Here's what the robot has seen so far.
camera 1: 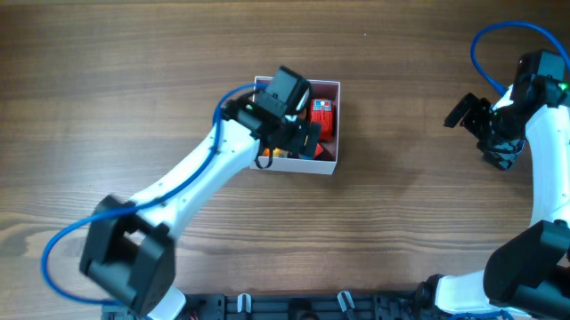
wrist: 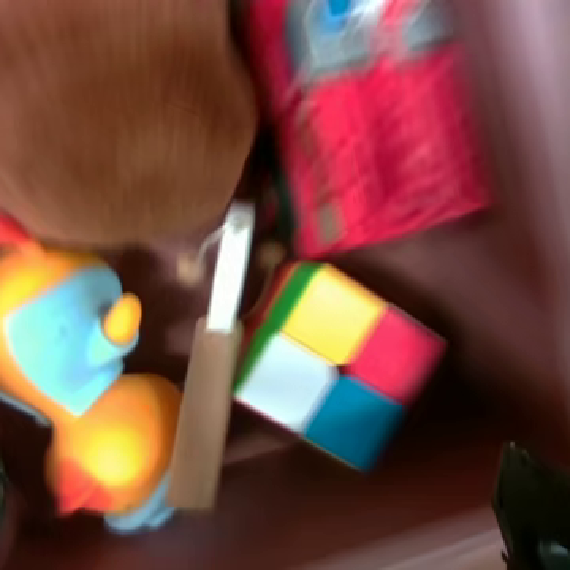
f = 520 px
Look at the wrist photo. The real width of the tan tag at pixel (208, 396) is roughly 1.4 cm.
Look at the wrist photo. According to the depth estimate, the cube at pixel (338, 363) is 16.0 cm from the camera.
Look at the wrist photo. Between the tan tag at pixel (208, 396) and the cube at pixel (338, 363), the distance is 4.1 cm.
